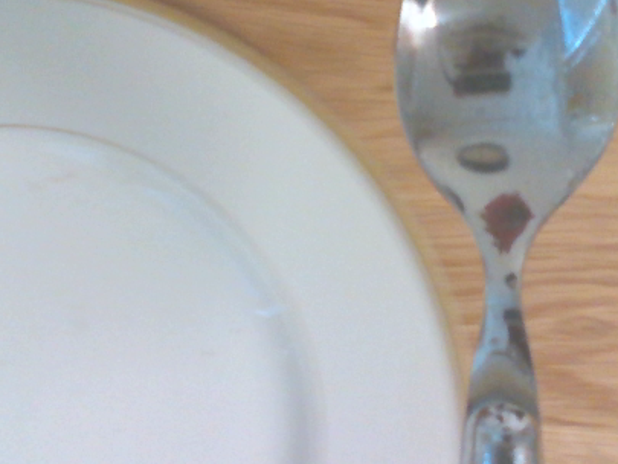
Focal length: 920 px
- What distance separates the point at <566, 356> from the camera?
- About 10.6 inches
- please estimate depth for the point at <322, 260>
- About 10.1 inches
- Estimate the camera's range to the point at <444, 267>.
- About 10.7 inches
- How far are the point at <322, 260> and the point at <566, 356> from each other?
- About 3.0 inches
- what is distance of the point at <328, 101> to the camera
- About 10.8 inches
